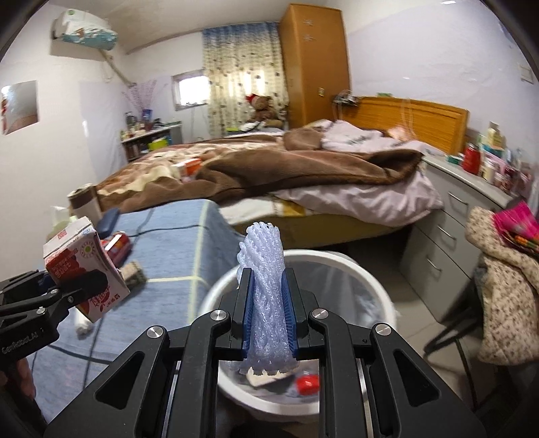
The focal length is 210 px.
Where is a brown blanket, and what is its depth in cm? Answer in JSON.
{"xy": [251, 172], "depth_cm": 73.5}
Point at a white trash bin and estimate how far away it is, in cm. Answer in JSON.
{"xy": [345, 289], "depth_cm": 29.1}
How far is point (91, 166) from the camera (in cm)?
147.3
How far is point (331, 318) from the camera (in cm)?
7.4
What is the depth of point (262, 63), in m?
2.082
